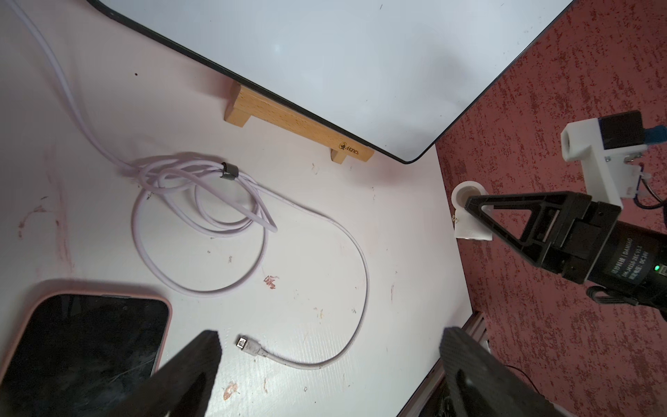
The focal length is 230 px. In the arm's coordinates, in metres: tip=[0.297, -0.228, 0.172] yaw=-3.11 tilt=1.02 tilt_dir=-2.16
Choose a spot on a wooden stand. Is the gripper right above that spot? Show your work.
Wooden stand: pixel (248, 103)
Going straight down, the gripper lands at: (205, 309)
Gap right in the image ≈ -0.003 m
Gap up in the image ≈ 0.169 m
Image right, in the arm's axes = (cos(yaw), sin(yaw)) = (cos(-3.11), sin(-3.11)) = (-1.000, -0.032)
Image up, in the arm's axes = (-sin(yaw), cos(yaw)) = (0.032, -1.000)
Move = gap right * image right + gap up * image up = -0.003 * (-1.000, -0.032) + 0.169 * (0.032, -1.000) = (0.008, -0.169) m
Target = tip + move = (0.297, -0.228) + (0.008, -0.169) = (0.305, -0.397) m
Distance to move = sqrt(0.008^2 + (-0.169)^2) = 0.169 m
Lined up (within 0.02 m)? 0.169 >= 0.02, so no
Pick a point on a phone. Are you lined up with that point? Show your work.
Phone: pixel (87, 351)
Going straight down, the gripper lands at: (205, 309)
Gap right in the image ≈ -0.071 m
Gap up in the image ≈ -0.018 m
Image right, in the arm's axes = (cos(yaw), sin(yaw)) = (cos(-3.11), sin(-3.11)) = (-1.000, -0.032)
Image up, in the arm's axes = (-sin(yaw), cos(yaw)) = (0.032, -1.000)
Move = gap right * image right + gap up * image up = -0.071 * (-1.000, -0.032) + (-0.018) * (0.032, -1.000) = (0.070, 0.020) m
Target = tip + move = (0.297, -0.228) + (0.070, 0.020) = (0.367, -0.208) m
Distance to move = sqrt(0.070^2 + 0.020^2) = 0.073 m
Lined up (within 0.02 m)? 0.073 >= 0.02, so no
